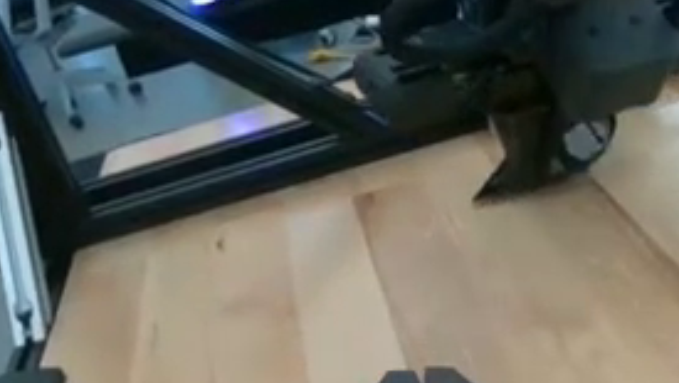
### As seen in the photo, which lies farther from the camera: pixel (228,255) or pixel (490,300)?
pixel (228,255)

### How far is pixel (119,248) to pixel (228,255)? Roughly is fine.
10 centimeters

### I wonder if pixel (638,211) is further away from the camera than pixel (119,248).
no

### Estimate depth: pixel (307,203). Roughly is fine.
53 centimeters

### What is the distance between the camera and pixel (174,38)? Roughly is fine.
52 centimeters

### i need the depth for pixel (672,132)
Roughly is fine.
49 centimeters

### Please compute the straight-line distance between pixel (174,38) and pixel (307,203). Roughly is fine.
13 centimeters

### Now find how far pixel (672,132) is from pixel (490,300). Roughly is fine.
19 centimeters

